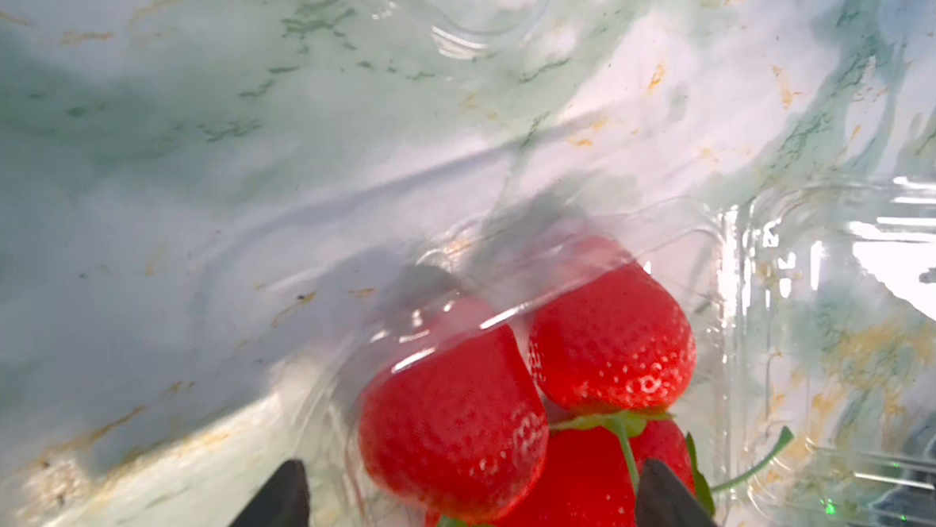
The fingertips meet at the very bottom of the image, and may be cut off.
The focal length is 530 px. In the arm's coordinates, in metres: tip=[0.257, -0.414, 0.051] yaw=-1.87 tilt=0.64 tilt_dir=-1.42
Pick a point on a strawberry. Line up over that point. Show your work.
Strawberry: pixel (614, 346)
Going straight down, the gripper lands at: (428, 451)
Gap right in the picture ≈ 0.049 m
Gap up in the picture ≈ 0.009 m
Picture right, in the arm's axes = (cos(yaw), sin(yaw)) = (cos(-1.87), sin(-1.87)) = (-0.295, -0.956)
Picture up, in the arm's axes = (-sin(yaw), cos(yaw)) = (0.956, -0.295)
Move = gap right * picture right + gap up * picture up = 0.049 * (-0.295, -0.956) + 0.009 * (0.956, -0.295) = (-0.006, -0.049) m
Goal = tip + move = (0.257, -0.414) + (-0.006, -0.049) = (0.251, -0.463) m
Length of the move = sqrt((-0.006)^2 + (-0.049)^2) = 0.049 m
Lined up before the move (within 0.02 m)? 0.049 >= 0.02, so no
